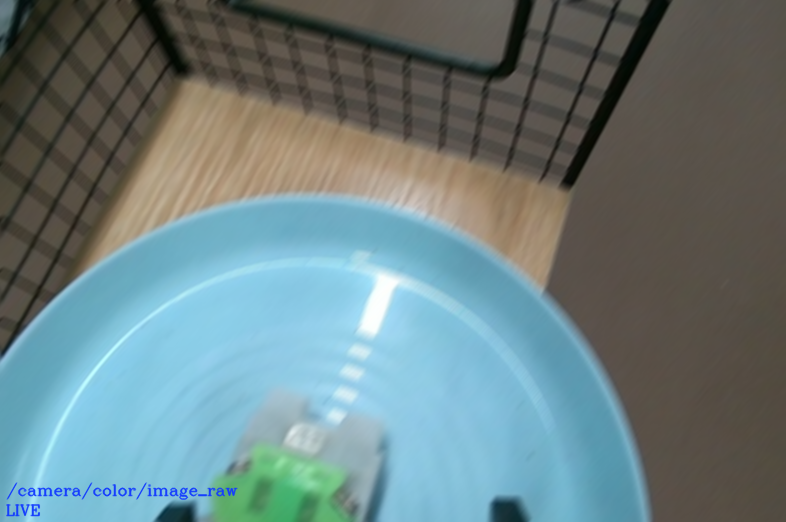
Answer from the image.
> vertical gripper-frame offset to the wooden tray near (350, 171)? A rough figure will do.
10cm up
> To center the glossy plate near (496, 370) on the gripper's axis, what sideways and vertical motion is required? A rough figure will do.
4cm right / 4cm up
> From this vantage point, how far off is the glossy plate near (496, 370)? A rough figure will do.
18cm
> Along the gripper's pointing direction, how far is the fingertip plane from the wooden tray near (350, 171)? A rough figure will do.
5cm
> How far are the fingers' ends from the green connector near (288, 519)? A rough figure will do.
3cm
